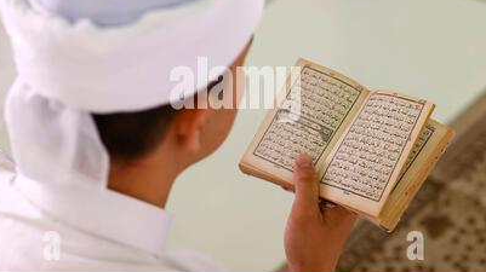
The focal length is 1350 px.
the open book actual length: 0.18 meters
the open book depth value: 1.38 meters
